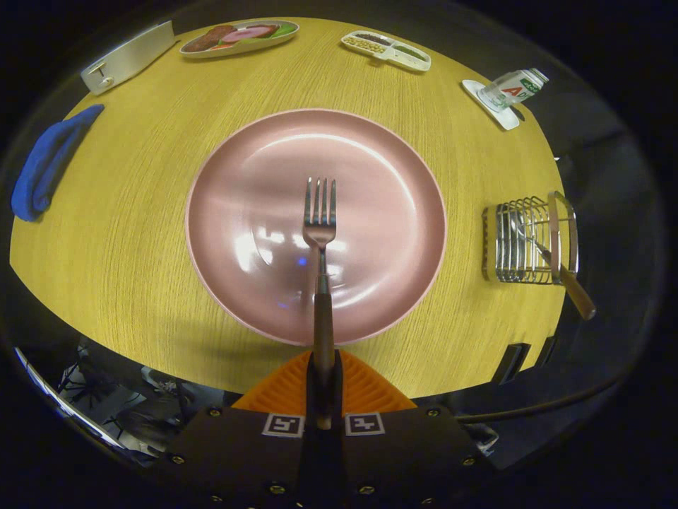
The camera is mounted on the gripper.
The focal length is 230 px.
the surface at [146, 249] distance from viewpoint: 0.148m
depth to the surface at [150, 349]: 0.140m
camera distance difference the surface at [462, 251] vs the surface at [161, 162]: 0.076m
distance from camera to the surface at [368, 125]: 0.169m
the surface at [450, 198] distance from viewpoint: 0.228m
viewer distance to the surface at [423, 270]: 0.188m
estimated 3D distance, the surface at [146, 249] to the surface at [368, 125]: 0.234m
